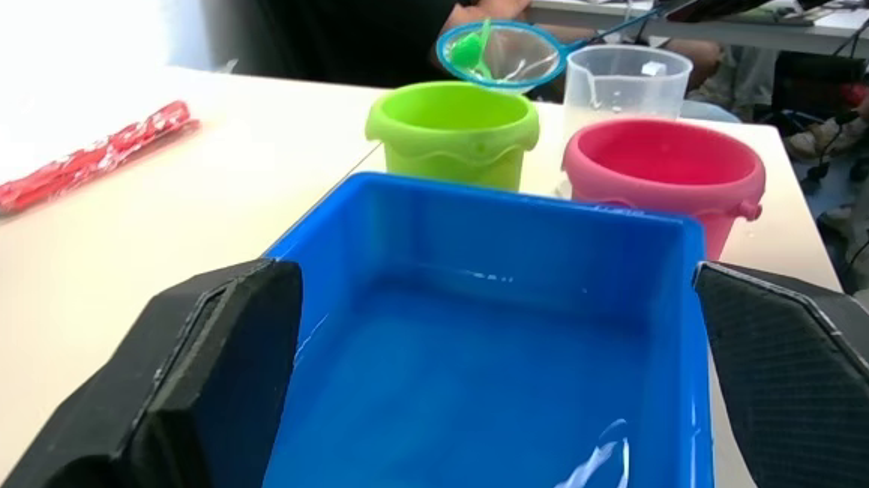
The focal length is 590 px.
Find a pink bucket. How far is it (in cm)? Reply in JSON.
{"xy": [649, 164], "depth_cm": 39.9}
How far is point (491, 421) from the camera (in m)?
0.272
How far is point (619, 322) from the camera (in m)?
0.324
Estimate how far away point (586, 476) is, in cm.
24.1
